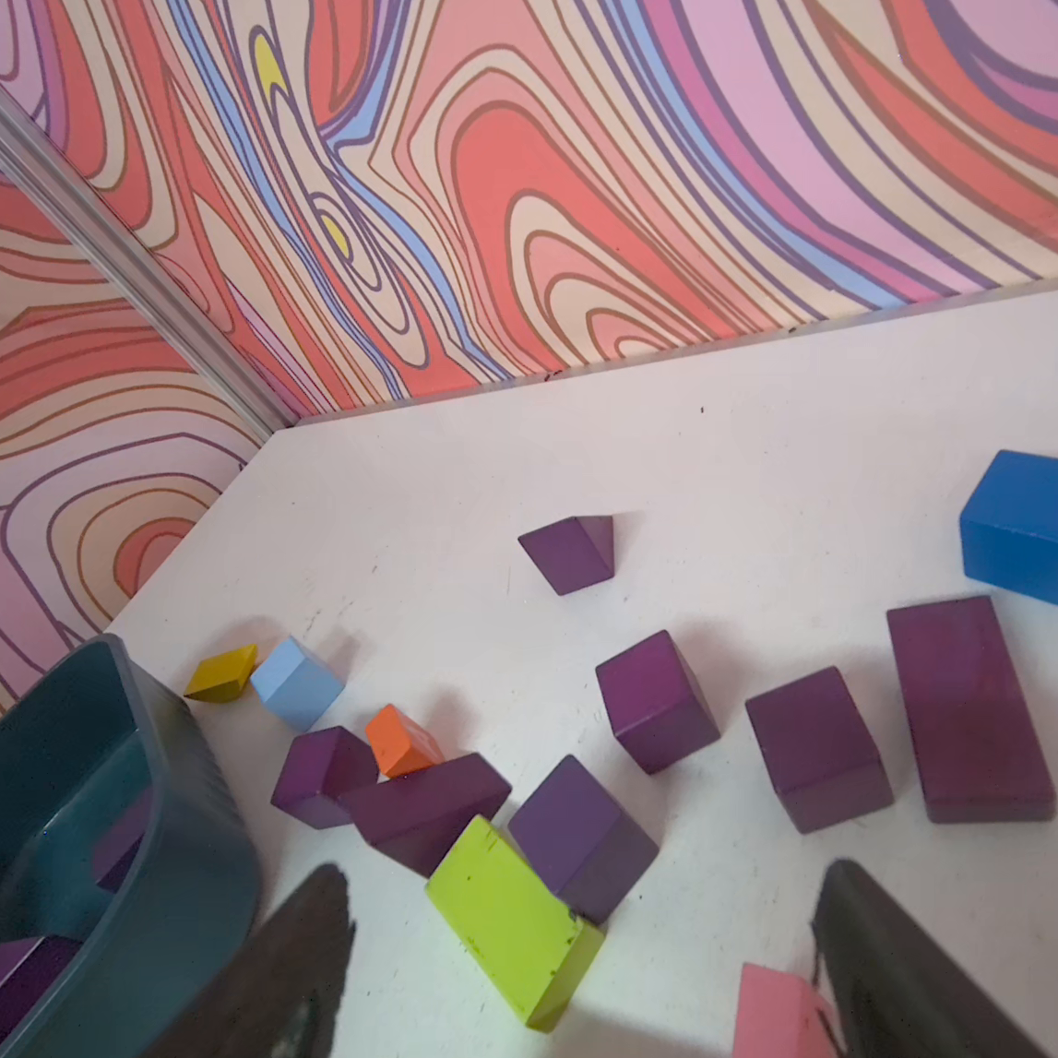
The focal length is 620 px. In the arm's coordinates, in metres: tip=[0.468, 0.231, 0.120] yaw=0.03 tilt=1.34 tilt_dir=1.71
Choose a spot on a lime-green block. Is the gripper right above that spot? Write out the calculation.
Lime-green block: at (534, 947)
Going straight down, the gripper lands at: (736, 1035)
Gap right in the image ≈ -0.062 m
Gap up in the image ≈ 0.030 m
Image right, in the arm's axes = (cos(yaw), sin(yaw)) = (cos(0.03), sin(0.03)) = (1.000, 0.030)
Image up, in the arm's axes = (-sin(yaw), cos(yaw)) = (-0.030, 1.000)
Move = gap right · image right + gap up · image up = -0.062 · (1.000, 0.030) + 0.030 · (-0.030, 1.000) = (-0.063, 0.028) m
Target = tip + move = (0.468, 0.231) + (-0.063, 0.028) = (0.405, 0.259) m
Length of the move = √((-0.063)² + 0.028²) = 0.069 m
Lined up (within 0.02 m)? 0.069 ≥ 0.02, so no
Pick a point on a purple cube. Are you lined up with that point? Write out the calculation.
Purple cube: at (824, 763)
Going straight down, the gripper lands at: (736, 1035)
Gap right in the image ≈ 0.037 m
Gap up in the image ≈ 0.053 m
Image right, in the arm's axes = (cos(yaw), sin(yaw)) = (cos(0.03), sin(0.03)) = (1.000, 0.030)
Image up, in the arm's axes = (-sin(yaw), cos(yaw)) = (-0.030, 1.000)
Move = gap right · image right + gap up · image up = 0.037 · (1.000, 0.030) + 0.053 · (-0.030, 1.000) = (0.035, 0.054) m
Target = tip + move = (0.468, 0.231) + (0.035, 0.054) = (0.503, 0.285) m
Length of the move = √(0.035² + 0.054²) = 0.064 m
Lined up (within 0.02 m)? 0.064 ≥ 0.02, so no
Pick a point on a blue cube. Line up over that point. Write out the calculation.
Blue cube: at (1039, 505)
Going straight down, the gripper lands at: (736, 1035)
Gap right in the image ≈ 0.116 m
Gap up in the image ≈ 0.109 m
Image right, in the arm's axes = (cos(yaw), sin(yaw)) = (cos(0.03), sin(0.03)) = (1.000, 0.030)
Image up, in the arm's axes = (-sin(yaw), cos(yaw)) = (-0.030, 1.000)
Move = gap right · image right + gap up · image up = 0.116 · (1.000, 0.030) + 0.109 · (-0.030, 1.000) = (0.113, 0.112) m
Target = tip + move = (0.468, 0.231) + (0.113, 0.112) = (0.581, 0.343) m
Length of the move = √(0.113² + 0.112²) = 0.159 m
Already lined up (within 0.02 m)? 0.159 ≥ 0.02, so no
